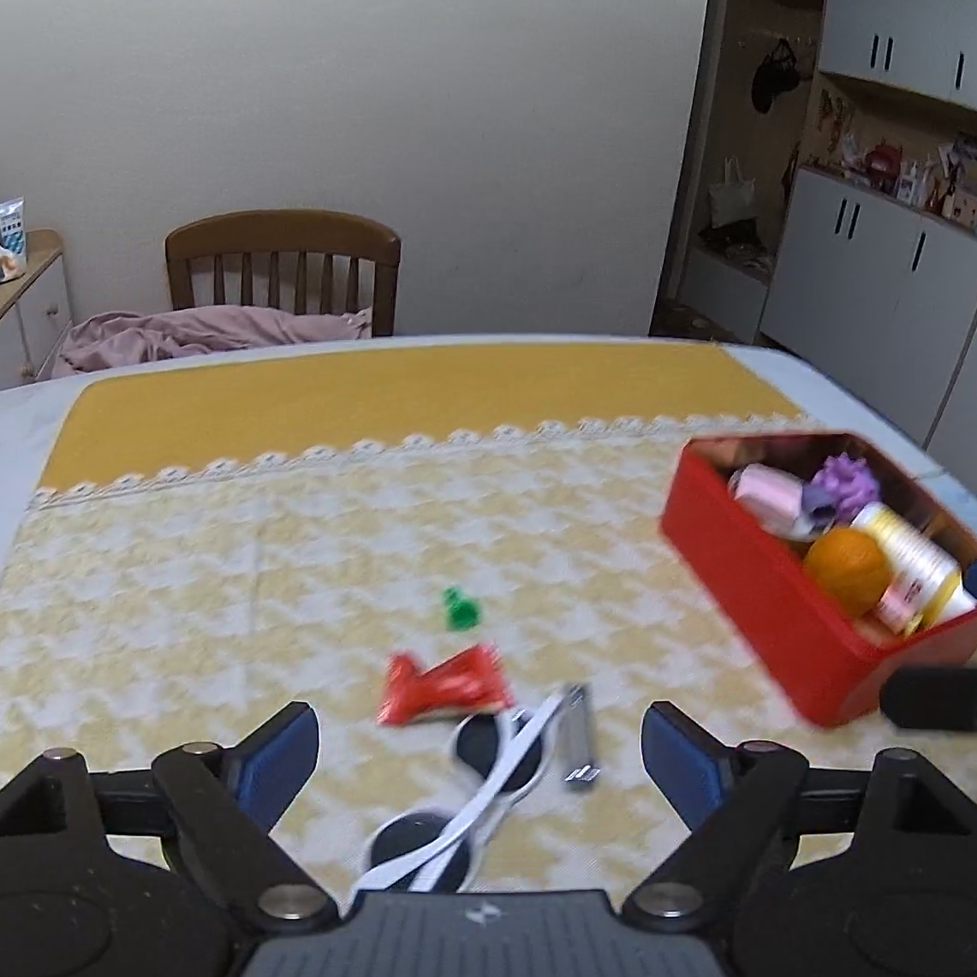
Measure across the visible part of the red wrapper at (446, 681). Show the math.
Actual size ≈ 5.5 cm
Endpoints: (383, 692), (503, 673)
Size in the image = √((503 - 383)² + (692 - 673)²) = 121 px
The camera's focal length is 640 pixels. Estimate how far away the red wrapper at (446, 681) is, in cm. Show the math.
Depth = focal length × actual size / size in the image = 640 × 5.5 / 121 = 29.1 cm
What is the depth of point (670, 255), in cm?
296.4
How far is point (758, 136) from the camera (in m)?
2.487
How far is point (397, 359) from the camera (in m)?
0.566
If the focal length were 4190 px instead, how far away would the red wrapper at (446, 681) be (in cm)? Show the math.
Depth = focal length × actual size / size in the image = 4190 × 5.5 / 121 = 190.5 cm
